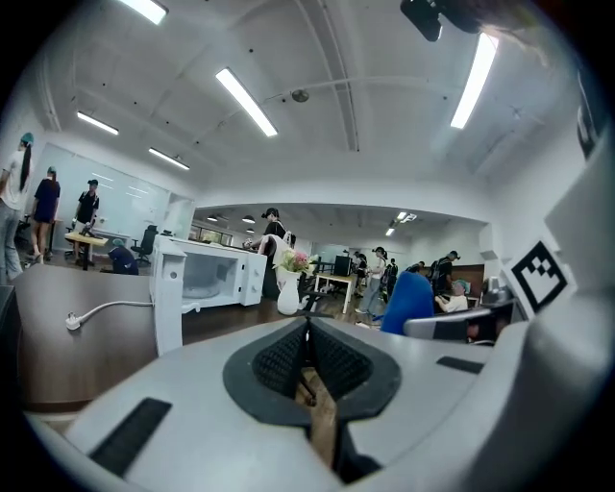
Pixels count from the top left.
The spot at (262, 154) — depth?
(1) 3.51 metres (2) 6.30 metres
1
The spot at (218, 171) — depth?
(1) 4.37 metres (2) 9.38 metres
1
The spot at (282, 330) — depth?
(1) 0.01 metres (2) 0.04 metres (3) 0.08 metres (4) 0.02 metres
3
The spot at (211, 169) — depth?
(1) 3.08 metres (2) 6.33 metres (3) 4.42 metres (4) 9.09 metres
3
